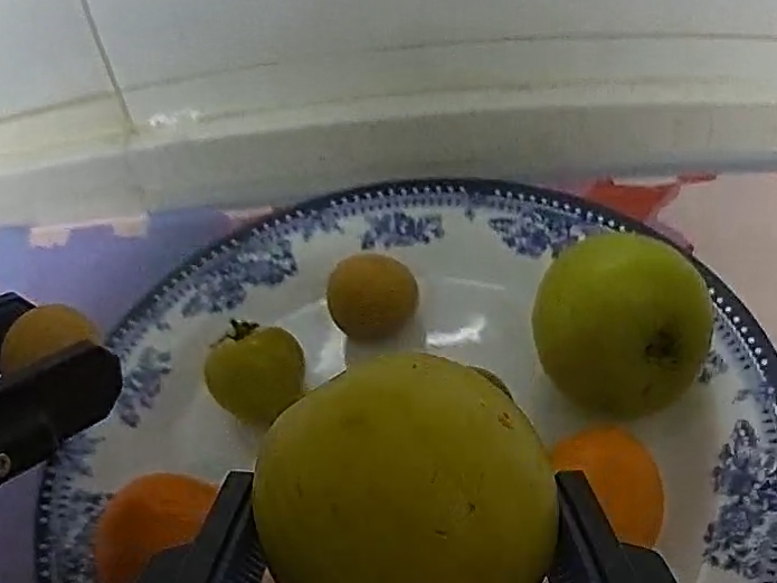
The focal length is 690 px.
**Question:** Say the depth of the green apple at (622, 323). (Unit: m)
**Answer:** 0.162

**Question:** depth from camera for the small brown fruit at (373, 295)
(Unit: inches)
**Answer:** 8.2

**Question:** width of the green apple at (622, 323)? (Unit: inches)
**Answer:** 1.9

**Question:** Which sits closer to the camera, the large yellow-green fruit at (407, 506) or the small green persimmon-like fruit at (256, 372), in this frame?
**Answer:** large yellow-green fruit

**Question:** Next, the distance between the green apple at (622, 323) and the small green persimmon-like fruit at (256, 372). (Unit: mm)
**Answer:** 100

